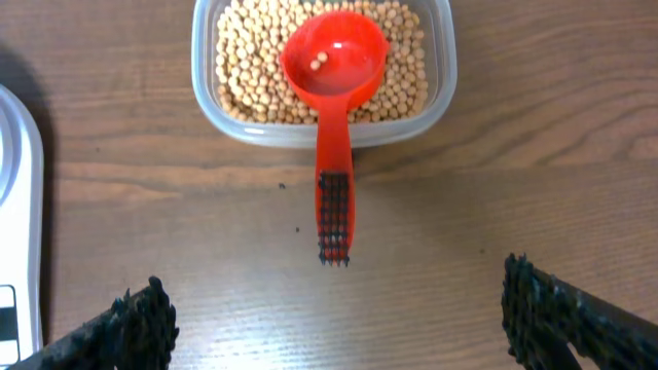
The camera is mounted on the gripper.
Input: What's the z-distance of the red plastic scoop at 333,134 from the camera in cm? Format: JSON
Output: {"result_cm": 18.6}
Input: Give me the range from the camera to the spot at pixel 577,39. I need it in cm. Format: JSON
Output: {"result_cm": 29.0}
Input: Please compute the straight-line distance between the spot at pixel 302,208 and the red plastic scoop at 333,134. I need it in cm. Format: JSON
Output: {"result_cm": 9.1}
Input: Along the viewing direction, how far away is the spot at pixel 175,71 in cm? Format: JSON
Output: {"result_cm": 27.1}
Input: How far away does the spot at pixel 49,148 sit from the point where this was shot in cm? Format: JSON
Output: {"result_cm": 25.9}
Input: which of the spot at pixel 341,122 and the spot at pixel 543,254 does the camera see from farther away
Format: JSON
Output: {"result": "spot at pixel 543,254"}
